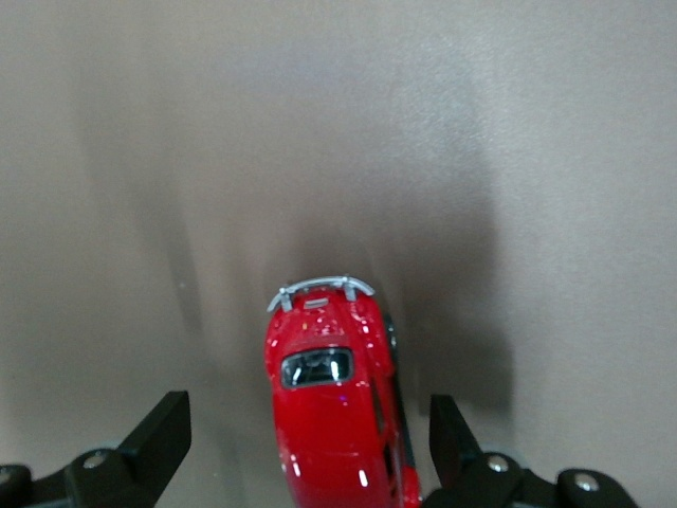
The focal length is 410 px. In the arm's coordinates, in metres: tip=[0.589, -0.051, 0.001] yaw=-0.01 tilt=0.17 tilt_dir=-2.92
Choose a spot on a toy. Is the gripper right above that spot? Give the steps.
Toy: at (344, 447)
Spot straight below the gripper: (314, 404)
Offset right in the picture ≈ 0.018 m
Offset up in the picture ≈ 0.007 m (measured parallel to the ground, though from here the point appears below the landing spot)
Picture right, in the arm's axes = (cos(yaw), sin(yaw)) = (cos(-0.01), sin(-0.01)) = (1.000, -0.010)
Picture up, in the arm's axes = (-sin(yaw), cos(yaw)) = (0.010, 1.000)
Move = offset right * picture right + offset up * picture up = 0.018 * (1.000, -0.010) + 0.007 * (0.010, 1.000) = (0.018, 0.007) m
Goal = tip + move = (0.589, -0.051) + (0.018, 0.007) = (0.607, -0.044) m
Length of the move = sqrt(0.018^2 + 0.007^2) = 0.019 m
Lined up (within 0.02 m)? 0.019 < 0.02, so yes
